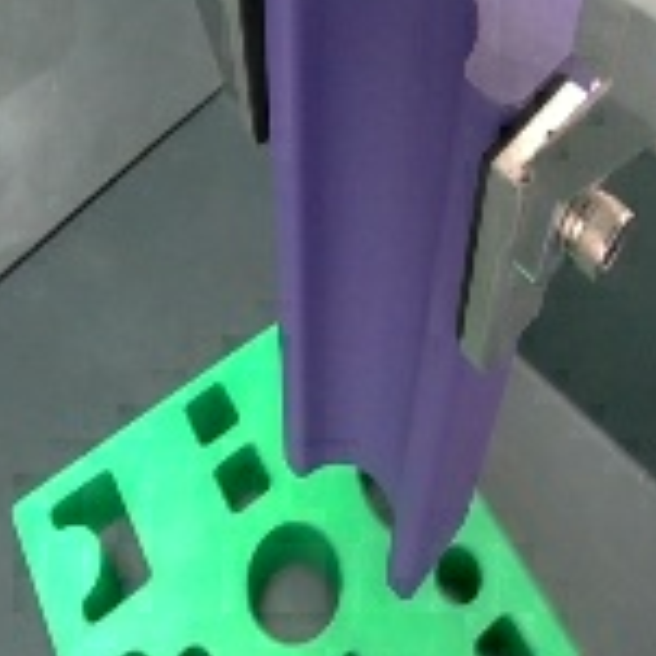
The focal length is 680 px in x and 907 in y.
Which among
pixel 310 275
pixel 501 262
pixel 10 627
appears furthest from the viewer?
pixel 10 627

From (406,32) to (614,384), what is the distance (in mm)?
361

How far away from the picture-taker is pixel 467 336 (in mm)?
138

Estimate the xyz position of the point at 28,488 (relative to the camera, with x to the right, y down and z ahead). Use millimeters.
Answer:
(-198, 80, 451)

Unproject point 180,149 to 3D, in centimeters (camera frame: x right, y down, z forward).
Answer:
(-12.7, -11.5, 58.8)

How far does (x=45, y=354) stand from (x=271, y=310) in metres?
0.165

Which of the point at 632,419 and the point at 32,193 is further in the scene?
the point at 32,193

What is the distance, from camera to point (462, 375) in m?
0.163

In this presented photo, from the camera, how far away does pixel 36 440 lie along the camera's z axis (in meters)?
0.465

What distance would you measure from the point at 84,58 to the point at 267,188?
0.546 ft

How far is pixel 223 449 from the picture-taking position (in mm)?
408

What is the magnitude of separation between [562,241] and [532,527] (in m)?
0.350

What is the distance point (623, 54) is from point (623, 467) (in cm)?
40.7

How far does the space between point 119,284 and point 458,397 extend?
405mm

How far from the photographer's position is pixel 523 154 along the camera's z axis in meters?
0.108

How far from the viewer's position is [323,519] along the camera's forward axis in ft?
1.275

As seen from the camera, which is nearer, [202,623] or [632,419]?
[202,623]

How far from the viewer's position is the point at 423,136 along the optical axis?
15.6cm

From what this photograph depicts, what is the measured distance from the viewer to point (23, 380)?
19.17 inches

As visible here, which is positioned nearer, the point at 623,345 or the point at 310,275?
the point at 310,275

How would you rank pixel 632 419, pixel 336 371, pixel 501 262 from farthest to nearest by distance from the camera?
1. pixel 632 419
2. pixel 336 371
3. pixel 501 262

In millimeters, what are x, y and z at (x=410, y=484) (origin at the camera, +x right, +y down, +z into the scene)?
(24, 33, 193)

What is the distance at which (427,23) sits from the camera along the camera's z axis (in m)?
0.141
